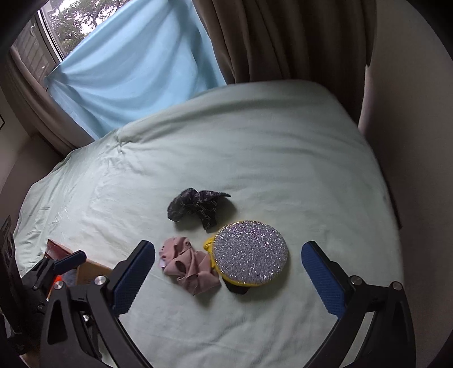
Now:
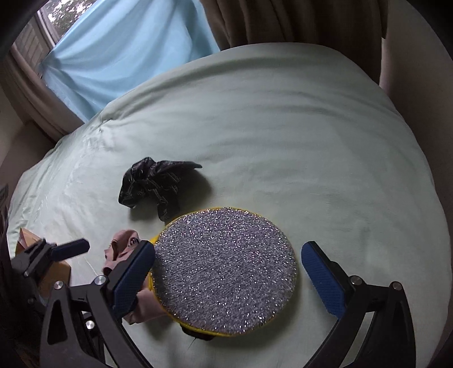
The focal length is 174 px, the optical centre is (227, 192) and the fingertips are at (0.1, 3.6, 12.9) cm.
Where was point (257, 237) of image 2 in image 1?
[267, 235]
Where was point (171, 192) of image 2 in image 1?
[213, 212]
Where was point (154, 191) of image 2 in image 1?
[201, 212]
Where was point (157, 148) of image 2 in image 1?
[189, 177]
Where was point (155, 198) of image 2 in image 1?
[200, 215]
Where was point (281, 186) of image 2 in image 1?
[278, 207]
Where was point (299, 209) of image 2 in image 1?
[288, 219]
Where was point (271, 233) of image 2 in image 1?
[273, 233]
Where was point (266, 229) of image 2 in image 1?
[271, 231]
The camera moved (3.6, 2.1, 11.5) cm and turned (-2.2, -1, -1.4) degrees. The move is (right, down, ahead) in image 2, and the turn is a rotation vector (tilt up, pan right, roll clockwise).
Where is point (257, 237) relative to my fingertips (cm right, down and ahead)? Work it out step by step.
In image 1: (267, 235)
Lens distortion: small
Without the rotation = (267, 235) rotated by (2.2, 1, 1.4) degrees = (269, 229)
Disparity in x = 269 − 257 = 12 px
Pixels from centre = 269 − 227 = 42 px
Depth = (focal length × move right − pixels from centre × move ahead) / disparity = (174 × 3.6 − 42 × 11.5) / 12 = (626.4 − 483) / 12 = 143.4 / 12 = 12.0 cm
Right of the camera = (x − centre x) × depth / focal length = (257 − 227) × 12.0 / 174 = 2.1 cm
Down from the camera = (y − centre y) × depth / focal length = (237 − 192) × 12.0 / 174 = 3.1 cm
From the fingertips = (right, down, depth) − fingertips = (2.1, 3.1, 12.0) − (0.1, 3.6, 12.9) = (2.0, -0.5, -0.9) cm
Between the fingers? maybe
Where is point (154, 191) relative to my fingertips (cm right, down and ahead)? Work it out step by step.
In image 1: (201, 212)
Lens distortion: too large to triangulate
Depth by eye ≈ 17.5 cm
Right of the camera ≈ -7.9 cm
Down from the camera ≈ 0.0 cm
From the fingertips = (right, down, depth) − fingertips = (-7.9, 0.0, 17.5) − (0.1, 3.6, 12.9) = (-8.0, -3.6, 4.6) cm
Between the fingers? no
